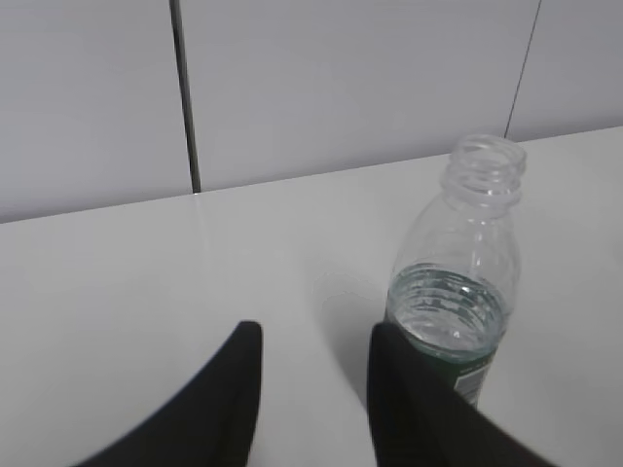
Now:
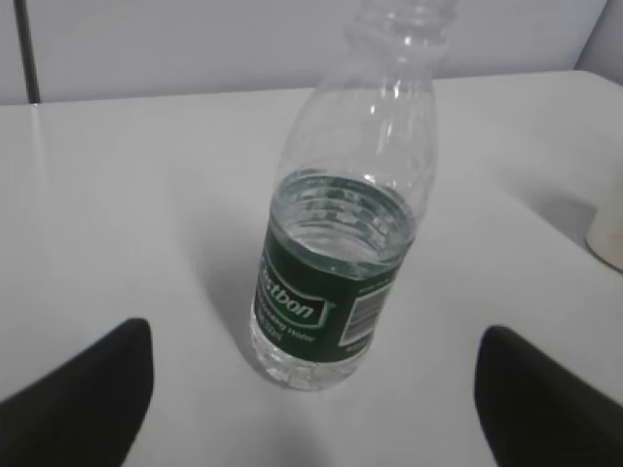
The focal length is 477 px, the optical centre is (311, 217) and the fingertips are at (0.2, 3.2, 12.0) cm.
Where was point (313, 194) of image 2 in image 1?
[420, 284]
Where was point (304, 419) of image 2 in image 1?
out of view
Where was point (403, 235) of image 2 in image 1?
[498, 325]
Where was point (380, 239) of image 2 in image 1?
[479, 324]
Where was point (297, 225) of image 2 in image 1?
[407, 311]
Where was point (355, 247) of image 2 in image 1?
[458, 331]
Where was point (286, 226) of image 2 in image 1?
[398, 313]
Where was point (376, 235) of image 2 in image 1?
[475, 320]
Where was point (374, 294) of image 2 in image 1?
[474, 373]
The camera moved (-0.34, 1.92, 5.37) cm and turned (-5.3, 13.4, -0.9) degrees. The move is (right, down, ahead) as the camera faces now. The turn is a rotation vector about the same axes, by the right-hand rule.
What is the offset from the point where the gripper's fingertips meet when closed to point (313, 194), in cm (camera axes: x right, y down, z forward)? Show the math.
Match in image 1: (420, 284)
Lens distortion: small
Corrected for the turn = (420, 284) rotated by (5.3, -13.4, 0.9) degrees = (305, 239)
Parallax in y = 239 - 194 = 45 px
Pixels from centre = 239 - 217 = 22 px
Depth = (focal length × move down - pixels from centre × move ahead) / parallax = (477 × 1.92 - 22 × 5.37) / 45 = (915.84 - 118.14) / 45 = 797.7 / 45 = 17.7 cm
Right of the camera = (x - centre x) × depth / focal length = (313 - 311) × 17.7 / 477 = 0.1 cm
Down from the camera = (y - centre y) × depth / focal length = (194 - 217) × 17.7 / 477 = -0.9 cm
From the fingertips = (right, down, depth) - fingertips = (0.1, -0.9, 17.7) - (0.2, 3.2, 12.0) = (-0.1, -4.1, 5.7) cm
Would the fingertips close on that exact spot? no
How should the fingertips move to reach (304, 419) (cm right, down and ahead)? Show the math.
Match in image 1: out of view, so can't triangulate
Depth by eye ≈ 20.6 cm
Right of the camera = (x - centre x) × depth / focal length = (304 - 311) × 20.6 / 477 = -0.3 cm
Down from the camera = (y - centre y) × depth / focal length = (419 - 217) × 20.6 / 477 = 8.7 cm
From the fingertips = (right, down, depth) - fingertips = (-0.3, 8.7, 20.6) - (0.2, 3.2, 12.0) = (-0.5, 5.5, 8.6) cm
Would the fingertips close on that exact spot? no
